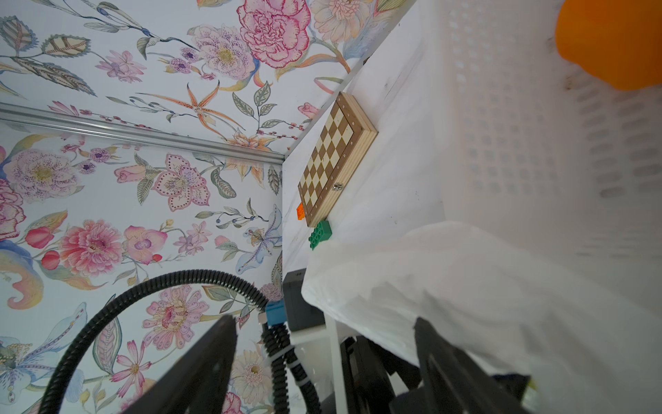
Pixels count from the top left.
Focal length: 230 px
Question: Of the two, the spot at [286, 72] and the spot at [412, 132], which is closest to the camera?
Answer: The spot at [412, 132]

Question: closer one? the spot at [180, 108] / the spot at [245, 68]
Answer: The spot at [245, 68]

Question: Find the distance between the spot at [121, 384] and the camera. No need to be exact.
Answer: 54 centimetres

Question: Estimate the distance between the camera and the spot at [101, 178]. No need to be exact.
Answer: 62 centimetres

